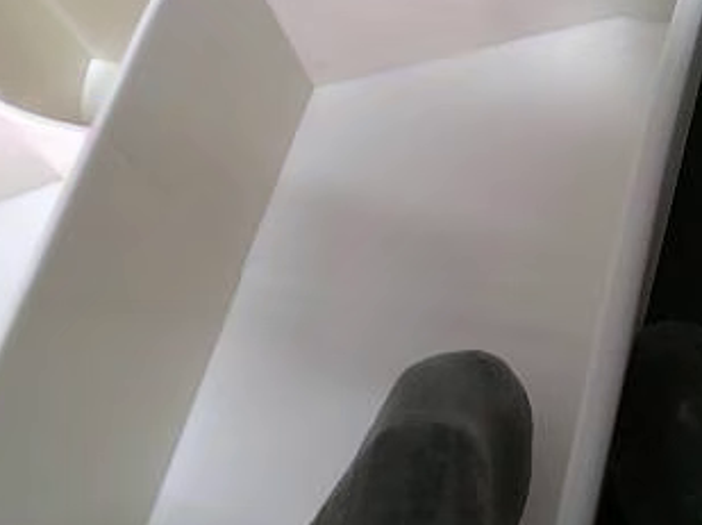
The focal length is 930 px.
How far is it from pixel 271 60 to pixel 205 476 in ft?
0.213

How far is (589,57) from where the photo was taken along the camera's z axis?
140mm

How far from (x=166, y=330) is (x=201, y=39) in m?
0.042

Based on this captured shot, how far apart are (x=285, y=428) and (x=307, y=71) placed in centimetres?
6.2

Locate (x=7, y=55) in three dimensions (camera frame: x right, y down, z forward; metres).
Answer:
(-0.053, -0.032, 0.156)

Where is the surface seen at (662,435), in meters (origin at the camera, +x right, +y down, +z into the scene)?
(0.025, 0.014, 0.073)

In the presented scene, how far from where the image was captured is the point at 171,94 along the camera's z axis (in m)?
0.132

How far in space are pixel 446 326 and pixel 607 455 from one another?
0.057 meters

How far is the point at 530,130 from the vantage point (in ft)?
0.459

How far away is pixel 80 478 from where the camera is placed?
4.51 inches

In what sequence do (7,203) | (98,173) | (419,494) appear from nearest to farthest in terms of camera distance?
(419,494)
(98,173)
(7,203)

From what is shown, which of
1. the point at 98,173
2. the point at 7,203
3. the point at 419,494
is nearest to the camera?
the point at 419,494

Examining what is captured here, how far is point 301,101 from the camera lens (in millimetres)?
159

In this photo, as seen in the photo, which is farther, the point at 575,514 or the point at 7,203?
the point at 7,203

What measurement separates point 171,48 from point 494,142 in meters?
0.048

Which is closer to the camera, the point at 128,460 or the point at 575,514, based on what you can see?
the point at 575,514

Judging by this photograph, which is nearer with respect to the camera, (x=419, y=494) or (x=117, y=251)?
(x=419, y=494)

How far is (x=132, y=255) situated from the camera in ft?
0.403

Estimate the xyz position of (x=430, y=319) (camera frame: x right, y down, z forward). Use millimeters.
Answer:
(11, 8, 130)

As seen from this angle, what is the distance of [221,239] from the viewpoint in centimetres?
14.0

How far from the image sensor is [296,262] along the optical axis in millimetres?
142

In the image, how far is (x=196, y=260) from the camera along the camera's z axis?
13.4 centimetres

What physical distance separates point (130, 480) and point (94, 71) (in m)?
0.076
